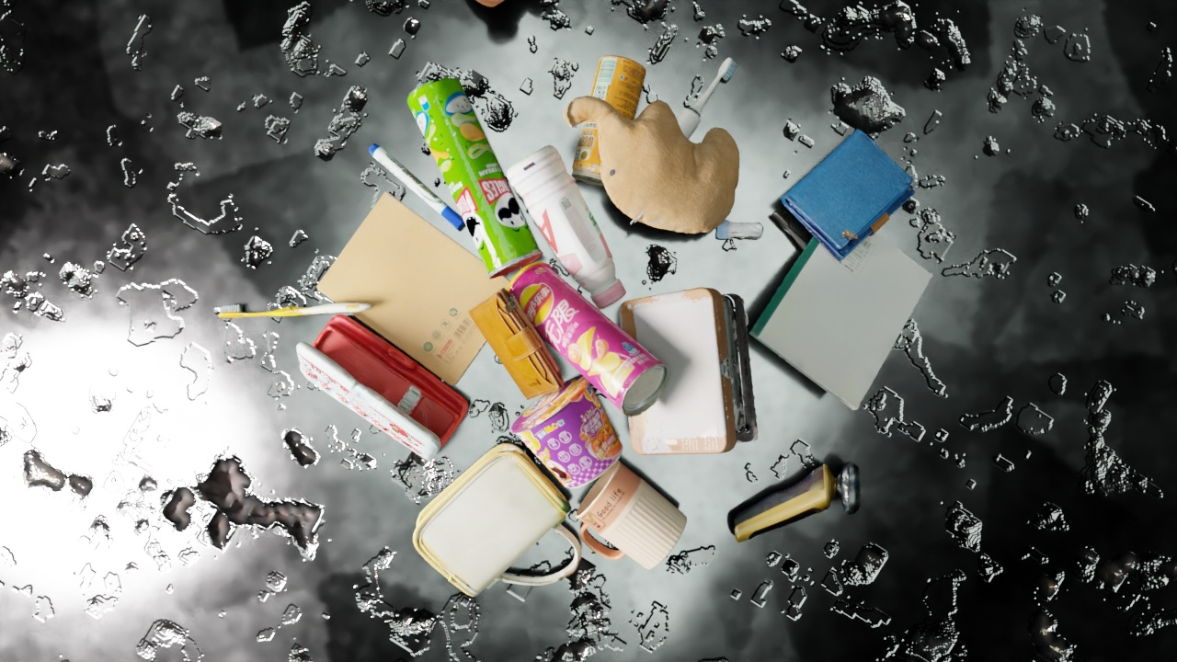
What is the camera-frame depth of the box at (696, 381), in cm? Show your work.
Opposite edges: (691, 288), (691, 454)
Physical span across the view ≈ 18.6 cm
Span in the image = 454 - 288 = 166 px
Focal length ≈ 840 px
Distance = focal length * physical span / span in the image = 840 * 18.6 / 166 = 94.1 cm
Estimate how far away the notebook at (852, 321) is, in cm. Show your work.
Opposite edges: (888, 240), (801, 373)
Physical span across the view ≈ 18.6 cm
Span in the image = sqrt((888 - 801)^2 + (373 - 240)^2) = 159 px
Distance = focal length * physical span / span in the image = 840 * 18.6 / 159 = 98.3 cm
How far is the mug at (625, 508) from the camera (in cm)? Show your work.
Opposite edges: (588, 490), (668, 555)
Physical span across the view ≈ 12.2 cm
Span in the image = sqrt((668 - 588)^2 + (555 - 490)^2) = 103 px
Distance = focal length * physical span / span in the image = 840 * 12.2 / 103 = 99.5 cm
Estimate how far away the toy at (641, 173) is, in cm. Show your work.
Opposite edges: (564, 114), (739, 180)
Physical span across the view ≈ 21.2 cm
Span in the image = sqrt((739 - 564)^2 + (180 - 114)^2) = 187 px
Distance = focal length * physical span / span in the image = 840 * 21.2 / 187 = 95.2 cm
